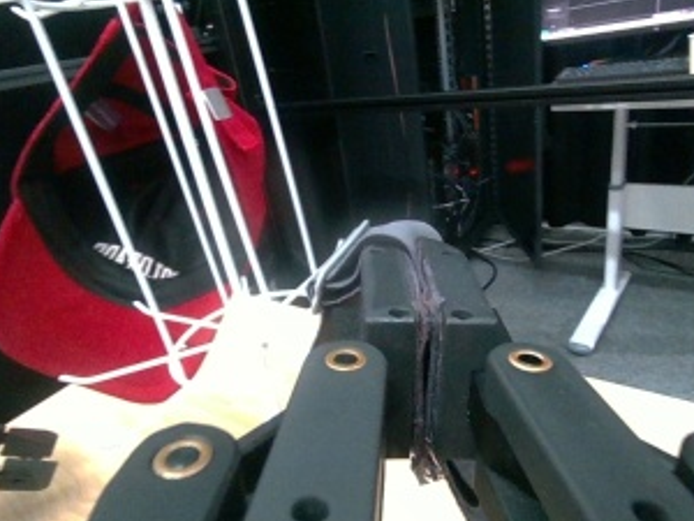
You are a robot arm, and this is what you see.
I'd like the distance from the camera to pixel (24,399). I'd estimate 1.25 m.
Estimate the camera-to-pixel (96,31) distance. Roughly 1.28 m.
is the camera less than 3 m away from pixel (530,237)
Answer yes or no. yes
